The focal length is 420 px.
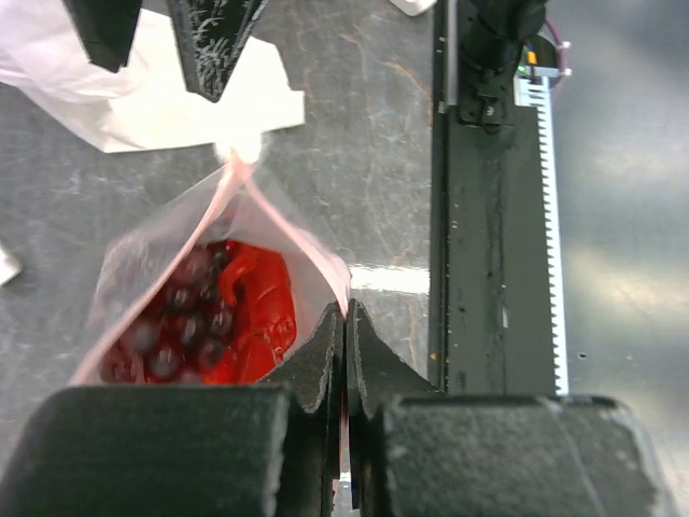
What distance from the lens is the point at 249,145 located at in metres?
0.488

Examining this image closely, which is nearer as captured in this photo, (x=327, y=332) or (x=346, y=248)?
(x=327, y=332)

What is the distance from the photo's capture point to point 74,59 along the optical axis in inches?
9.79

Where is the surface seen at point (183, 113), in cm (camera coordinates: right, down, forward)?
(-19.2, -16.9, 48.3)

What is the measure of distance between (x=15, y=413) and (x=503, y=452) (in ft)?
1.712

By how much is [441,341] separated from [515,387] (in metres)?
0.087

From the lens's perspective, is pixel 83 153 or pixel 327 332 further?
pixel 83 153

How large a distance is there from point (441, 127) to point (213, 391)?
1.712 feet

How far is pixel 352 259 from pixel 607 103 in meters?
0.383

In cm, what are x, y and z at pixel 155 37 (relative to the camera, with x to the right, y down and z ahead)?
(-23.5, -26.8, 50.3)

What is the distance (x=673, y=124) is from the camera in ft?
1.719

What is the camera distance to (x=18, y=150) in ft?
1.555

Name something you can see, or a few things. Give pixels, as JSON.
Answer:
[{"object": "pink zipper", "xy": [282, 221]}]

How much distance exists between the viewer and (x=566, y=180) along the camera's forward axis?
497mm

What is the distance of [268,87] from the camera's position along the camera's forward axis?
0.498 m

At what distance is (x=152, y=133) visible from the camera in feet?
1.557

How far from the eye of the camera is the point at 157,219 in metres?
0.447

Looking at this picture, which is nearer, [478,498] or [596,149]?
[478,498]
